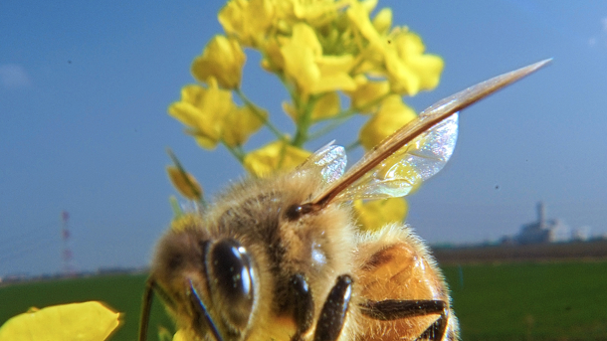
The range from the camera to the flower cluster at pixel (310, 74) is 12.3cm.
